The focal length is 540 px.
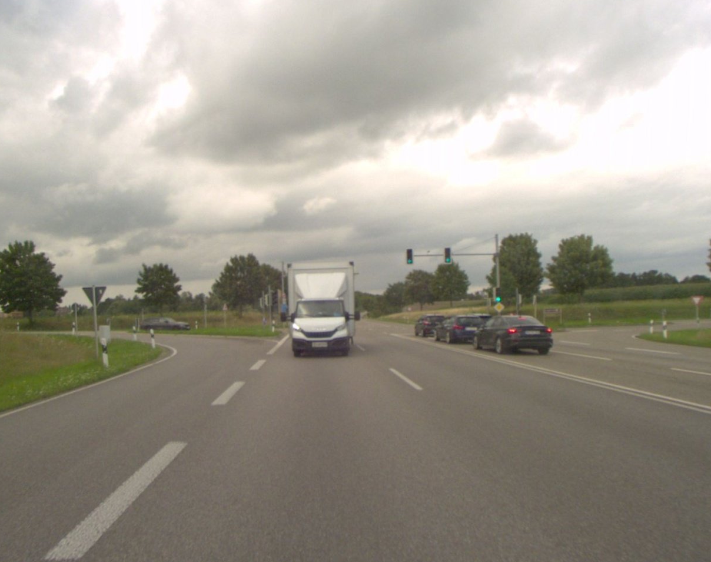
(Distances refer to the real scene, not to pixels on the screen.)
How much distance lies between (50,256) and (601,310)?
65514 millimetres

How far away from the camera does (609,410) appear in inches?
358

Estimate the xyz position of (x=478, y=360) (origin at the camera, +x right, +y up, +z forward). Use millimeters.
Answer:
(4003, -2713, 18307)

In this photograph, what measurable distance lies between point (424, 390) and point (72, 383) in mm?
8630

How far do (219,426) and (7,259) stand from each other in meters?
66.7

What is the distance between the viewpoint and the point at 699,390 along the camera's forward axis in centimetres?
1151

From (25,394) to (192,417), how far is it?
5.83m

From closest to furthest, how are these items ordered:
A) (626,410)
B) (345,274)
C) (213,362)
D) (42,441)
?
(42,441)
(626,410)
(213,362)
(345,274)

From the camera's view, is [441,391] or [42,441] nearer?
[42,441]

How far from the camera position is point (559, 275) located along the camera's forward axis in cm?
7403

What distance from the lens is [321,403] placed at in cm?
975

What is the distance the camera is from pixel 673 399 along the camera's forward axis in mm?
10207

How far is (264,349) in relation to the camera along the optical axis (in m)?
24.2

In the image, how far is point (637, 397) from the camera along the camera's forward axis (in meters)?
10.4

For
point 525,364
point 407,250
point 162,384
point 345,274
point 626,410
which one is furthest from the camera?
point 407,250

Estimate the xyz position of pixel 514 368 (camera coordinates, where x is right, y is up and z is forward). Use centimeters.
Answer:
(445, -255, 1570)

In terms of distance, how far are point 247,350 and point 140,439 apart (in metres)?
17.4

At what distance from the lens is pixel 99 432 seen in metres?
7.57

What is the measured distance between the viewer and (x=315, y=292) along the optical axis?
20.2m

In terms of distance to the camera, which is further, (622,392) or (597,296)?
(597,296)

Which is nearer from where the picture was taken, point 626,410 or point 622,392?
point 626,410

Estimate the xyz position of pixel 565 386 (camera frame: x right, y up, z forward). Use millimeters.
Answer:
(4470, -2317, 11986)

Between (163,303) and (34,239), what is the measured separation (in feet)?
57.1
